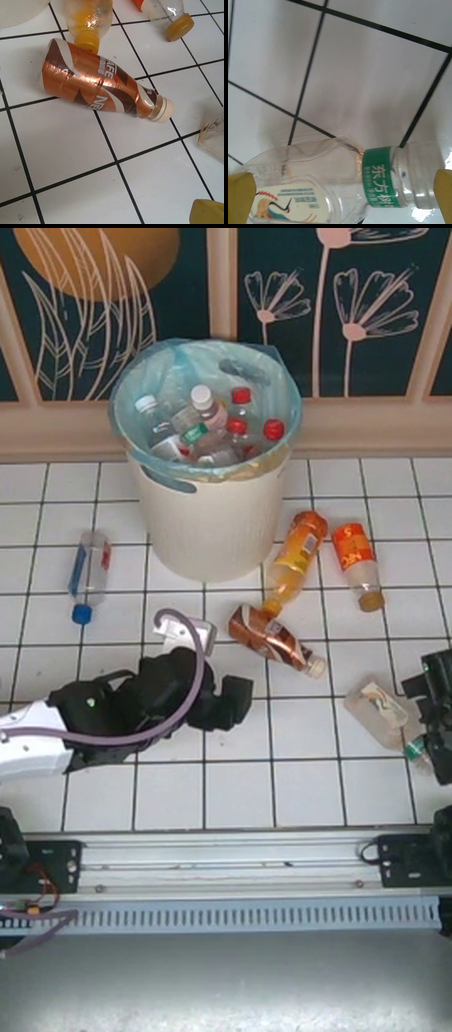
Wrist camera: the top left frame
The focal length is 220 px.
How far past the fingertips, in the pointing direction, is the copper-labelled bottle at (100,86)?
15.4 cm
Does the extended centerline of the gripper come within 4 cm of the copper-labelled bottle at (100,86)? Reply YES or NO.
YES
